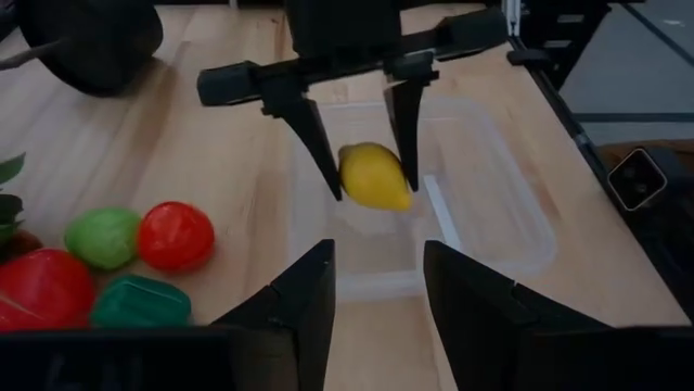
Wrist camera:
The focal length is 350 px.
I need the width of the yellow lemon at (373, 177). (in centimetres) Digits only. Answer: 4.4
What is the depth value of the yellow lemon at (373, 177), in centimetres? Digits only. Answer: 23.4
